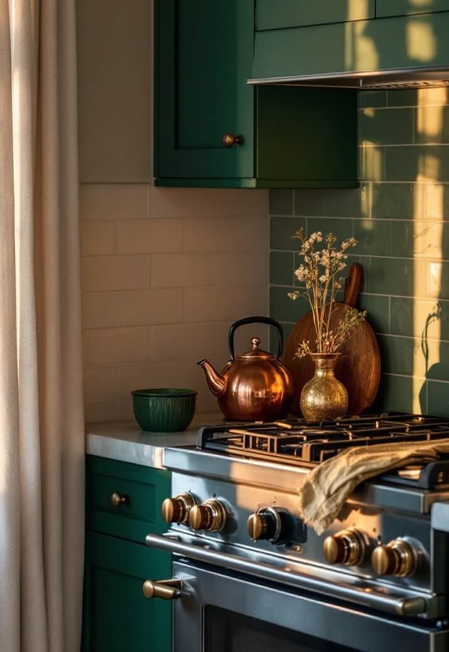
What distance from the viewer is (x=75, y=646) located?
11.1ft

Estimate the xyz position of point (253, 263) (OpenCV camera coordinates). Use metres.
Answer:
(0.09, -0.19, 3.87)

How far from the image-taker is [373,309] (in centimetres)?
352

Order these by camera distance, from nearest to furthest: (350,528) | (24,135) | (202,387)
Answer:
(350,528), (24,135), (202,387)

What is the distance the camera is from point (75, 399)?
132 inches

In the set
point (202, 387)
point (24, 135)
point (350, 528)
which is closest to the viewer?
point (350, 528)

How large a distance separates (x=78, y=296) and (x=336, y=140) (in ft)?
2.67

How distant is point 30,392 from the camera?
10.6 feet

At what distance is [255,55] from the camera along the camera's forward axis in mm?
3276

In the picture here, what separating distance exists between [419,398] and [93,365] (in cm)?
88

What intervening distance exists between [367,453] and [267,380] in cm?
69

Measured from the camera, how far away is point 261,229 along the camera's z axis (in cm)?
389

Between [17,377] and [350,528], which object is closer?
[350,528]

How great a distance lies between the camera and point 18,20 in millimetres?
3192

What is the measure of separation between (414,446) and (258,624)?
0.53 m

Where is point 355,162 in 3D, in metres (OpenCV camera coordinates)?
(0.36, -0.45, 3.55)

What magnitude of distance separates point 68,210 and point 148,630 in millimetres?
1067

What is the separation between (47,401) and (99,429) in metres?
0.21

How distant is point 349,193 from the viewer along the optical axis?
11.8ft

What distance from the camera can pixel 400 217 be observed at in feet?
11.3

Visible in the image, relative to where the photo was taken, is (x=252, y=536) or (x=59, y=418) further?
(x=59, y=418)

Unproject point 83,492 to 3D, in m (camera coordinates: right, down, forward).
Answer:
(-0.36, 0.42, 3.36)

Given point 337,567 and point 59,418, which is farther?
point 59,418
